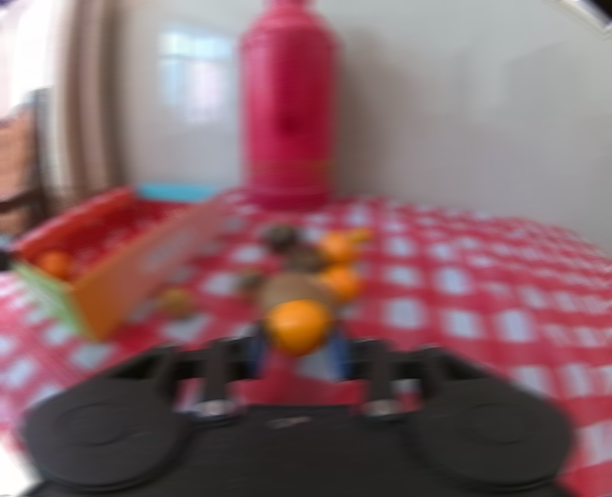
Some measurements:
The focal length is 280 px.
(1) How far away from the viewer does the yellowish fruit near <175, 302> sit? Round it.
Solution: 21 centimetres.
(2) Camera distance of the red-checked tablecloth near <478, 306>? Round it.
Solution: 23 centimetres.
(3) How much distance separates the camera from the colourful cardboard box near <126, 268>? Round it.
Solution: 21 centimetres.
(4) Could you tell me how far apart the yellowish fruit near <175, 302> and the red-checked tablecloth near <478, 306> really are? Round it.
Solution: 27 centimetres.
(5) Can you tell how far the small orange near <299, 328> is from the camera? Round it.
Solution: 12 centimetres.
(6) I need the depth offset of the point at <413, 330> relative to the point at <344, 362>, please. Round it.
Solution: 12 centimetres.
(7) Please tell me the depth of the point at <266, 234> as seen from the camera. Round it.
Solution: 32 centimetres.
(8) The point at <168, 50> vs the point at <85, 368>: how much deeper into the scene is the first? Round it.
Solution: 32 centimetres.
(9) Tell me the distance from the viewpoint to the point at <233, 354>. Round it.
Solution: 10 centimetres.
